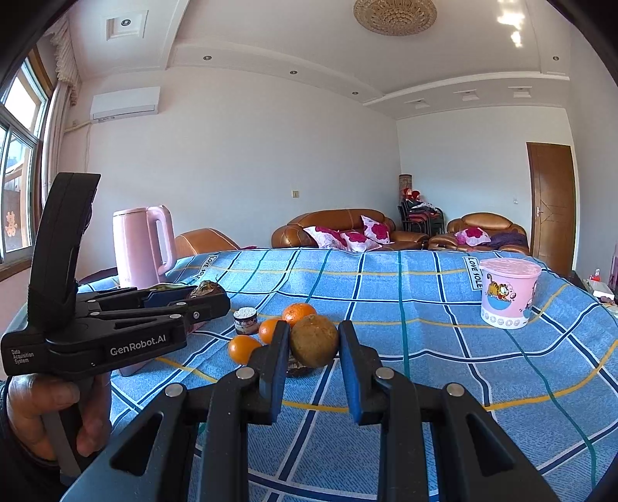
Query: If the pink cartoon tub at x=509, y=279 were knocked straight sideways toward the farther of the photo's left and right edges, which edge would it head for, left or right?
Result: left
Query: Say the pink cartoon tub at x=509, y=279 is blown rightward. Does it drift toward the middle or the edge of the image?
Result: the edge
